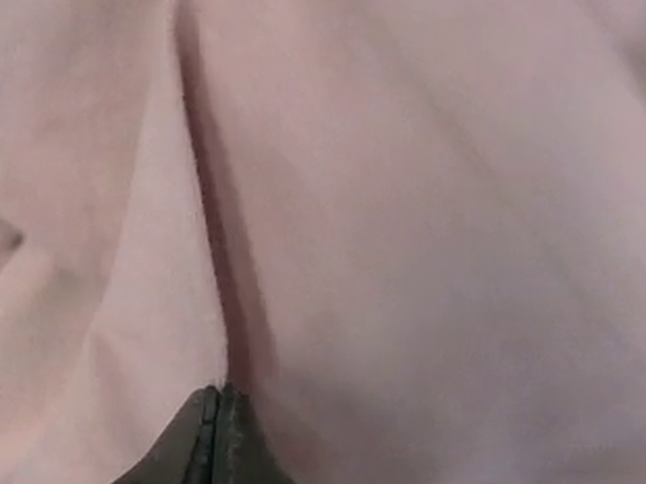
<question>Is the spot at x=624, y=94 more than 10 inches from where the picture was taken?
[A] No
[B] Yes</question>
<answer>[A]</answer>
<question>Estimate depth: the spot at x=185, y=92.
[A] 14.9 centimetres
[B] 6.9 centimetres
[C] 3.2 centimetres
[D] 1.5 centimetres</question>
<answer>[A]</answer>
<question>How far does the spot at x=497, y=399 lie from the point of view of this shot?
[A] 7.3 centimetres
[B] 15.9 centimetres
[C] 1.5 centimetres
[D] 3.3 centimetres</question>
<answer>[B]</answer>
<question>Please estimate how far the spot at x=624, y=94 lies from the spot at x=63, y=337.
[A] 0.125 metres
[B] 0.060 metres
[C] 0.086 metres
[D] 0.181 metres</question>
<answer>[A]</answer>
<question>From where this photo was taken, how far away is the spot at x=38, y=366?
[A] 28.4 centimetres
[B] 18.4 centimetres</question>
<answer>[B]</answer>
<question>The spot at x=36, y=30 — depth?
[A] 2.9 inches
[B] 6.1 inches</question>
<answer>[B]</answer>
